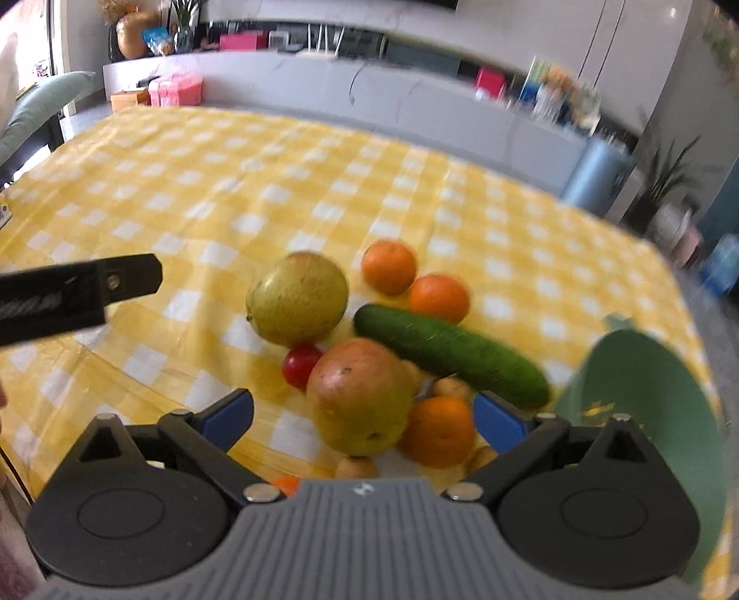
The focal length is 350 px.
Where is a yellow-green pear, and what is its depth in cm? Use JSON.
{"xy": [298, 297], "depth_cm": 20.3}
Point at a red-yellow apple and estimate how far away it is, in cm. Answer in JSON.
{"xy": [360, 396], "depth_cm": 16.6}
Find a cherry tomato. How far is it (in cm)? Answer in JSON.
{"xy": [301, 364], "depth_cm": 21.2}
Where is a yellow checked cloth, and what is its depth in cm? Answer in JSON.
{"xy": [230, 194], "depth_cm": 34.5}
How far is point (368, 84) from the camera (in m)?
1.35
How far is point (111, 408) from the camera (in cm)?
18.3
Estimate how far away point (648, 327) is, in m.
0.33
